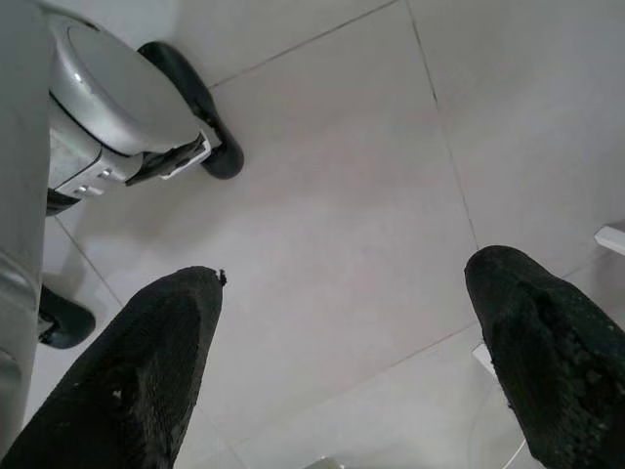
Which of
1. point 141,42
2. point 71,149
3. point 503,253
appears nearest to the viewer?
point 503,253

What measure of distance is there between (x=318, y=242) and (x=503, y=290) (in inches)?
22.33

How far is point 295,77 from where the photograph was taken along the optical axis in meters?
0.556

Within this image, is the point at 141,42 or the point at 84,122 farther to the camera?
the point at 141,42

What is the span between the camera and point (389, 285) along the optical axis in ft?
2.289

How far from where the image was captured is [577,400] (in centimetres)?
6.1

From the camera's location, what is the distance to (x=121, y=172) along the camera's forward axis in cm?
22.6

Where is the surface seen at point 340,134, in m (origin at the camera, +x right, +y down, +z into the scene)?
(0.041, -0.143, 0.593)

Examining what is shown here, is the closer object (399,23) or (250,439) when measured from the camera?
(399,23)

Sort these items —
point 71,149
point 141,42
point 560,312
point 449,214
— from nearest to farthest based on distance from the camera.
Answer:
point 560,312
point 71,149
point 141,42
point 449,214

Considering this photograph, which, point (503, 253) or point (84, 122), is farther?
point (84, 122)

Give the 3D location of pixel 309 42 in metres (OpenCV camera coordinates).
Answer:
(-0.005, -0.259, 0.545)

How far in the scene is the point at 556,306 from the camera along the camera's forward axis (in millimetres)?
67

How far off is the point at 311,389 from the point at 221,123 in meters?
0.506

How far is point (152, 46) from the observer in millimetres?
486

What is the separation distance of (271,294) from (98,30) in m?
0.493

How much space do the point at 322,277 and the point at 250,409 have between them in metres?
0.294

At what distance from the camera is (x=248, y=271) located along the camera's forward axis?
640mm

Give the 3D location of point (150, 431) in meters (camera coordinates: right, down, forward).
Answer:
(-0.026, 0.032, 0.063)

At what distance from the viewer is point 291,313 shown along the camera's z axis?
0.682 metres

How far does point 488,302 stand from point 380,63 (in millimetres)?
551

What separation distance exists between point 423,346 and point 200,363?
0.739 meters

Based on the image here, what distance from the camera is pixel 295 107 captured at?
56.9 cm
